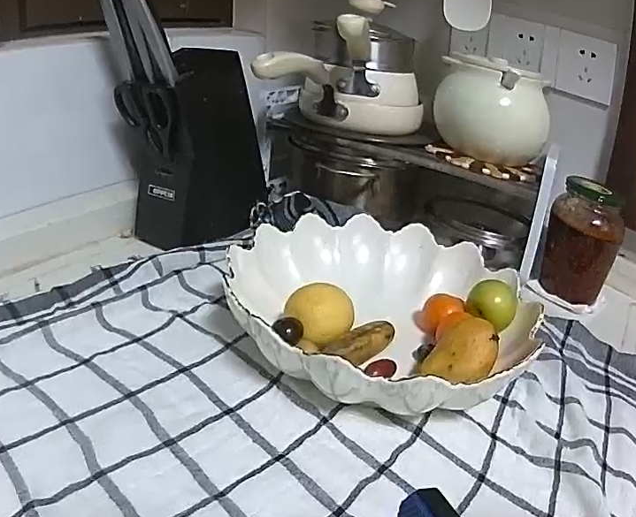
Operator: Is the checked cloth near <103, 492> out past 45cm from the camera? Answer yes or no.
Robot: No.
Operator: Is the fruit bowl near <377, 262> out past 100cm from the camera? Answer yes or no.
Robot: No.
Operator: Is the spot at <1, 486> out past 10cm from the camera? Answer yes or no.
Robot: Yes.
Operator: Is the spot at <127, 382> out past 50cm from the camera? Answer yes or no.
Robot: No.
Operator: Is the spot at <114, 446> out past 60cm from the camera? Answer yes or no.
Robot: No.
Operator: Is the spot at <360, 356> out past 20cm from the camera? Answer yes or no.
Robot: Yes.
